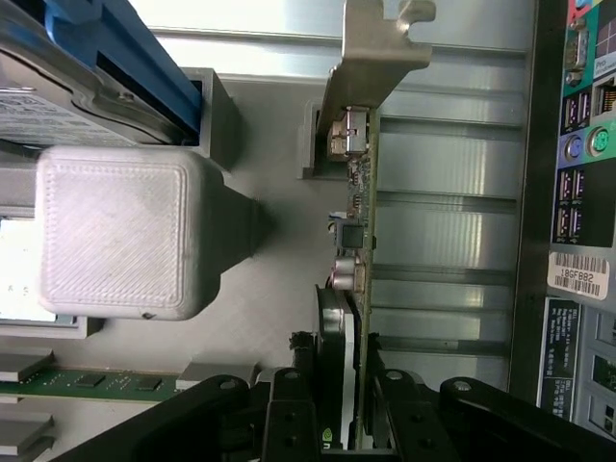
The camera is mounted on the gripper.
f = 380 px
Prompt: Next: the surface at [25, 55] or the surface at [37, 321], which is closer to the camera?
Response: surface at [25, 55]

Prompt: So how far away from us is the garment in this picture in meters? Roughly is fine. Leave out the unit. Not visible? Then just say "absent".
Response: absent

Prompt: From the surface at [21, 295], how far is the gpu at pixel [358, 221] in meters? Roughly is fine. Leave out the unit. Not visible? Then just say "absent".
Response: 0.17

